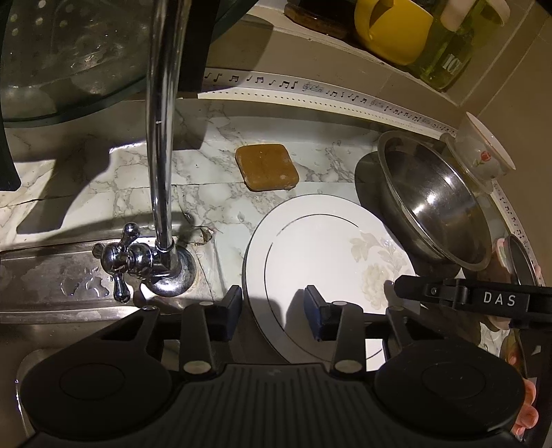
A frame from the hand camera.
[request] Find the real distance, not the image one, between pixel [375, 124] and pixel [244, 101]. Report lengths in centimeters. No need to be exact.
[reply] 17
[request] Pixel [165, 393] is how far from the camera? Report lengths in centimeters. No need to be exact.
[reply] 5
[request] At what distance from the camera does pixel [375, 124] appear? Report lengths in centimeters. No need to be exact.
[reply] 29
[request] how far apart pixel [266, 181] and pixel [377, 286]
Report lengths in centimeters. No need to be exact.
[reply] 13
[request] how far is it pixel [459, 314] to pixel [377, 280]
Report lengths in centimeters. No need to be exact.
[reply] 14
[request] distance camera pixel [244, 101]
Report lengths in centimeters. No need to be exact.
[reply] 21
